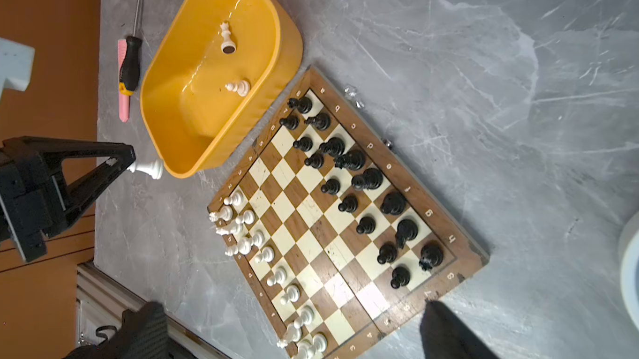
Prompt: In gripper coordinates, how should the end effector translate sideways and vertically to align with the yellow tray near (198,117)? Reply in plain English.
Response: Move the gripper 5 inches to the left and 4 inches down.

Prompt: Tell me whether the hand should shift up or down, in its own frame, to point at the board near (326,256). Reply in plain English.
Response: To aim directly at the board near (326,256), the end effector must shift, in its own frame, down.

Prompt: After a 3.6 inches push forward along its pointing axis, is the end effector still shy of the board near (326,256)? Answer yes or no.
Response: yes

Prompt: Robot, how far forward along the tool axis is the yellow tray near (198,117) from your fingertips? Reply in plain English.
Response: Close to 15 inches.

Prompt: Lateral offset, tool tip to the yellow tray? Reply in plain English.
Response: About 5 inches to the left.

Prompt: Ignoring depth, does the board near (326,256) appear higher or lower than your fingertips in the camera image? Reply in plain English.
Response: In the camera image, the board near (326,256) appears higher than the fingertips.

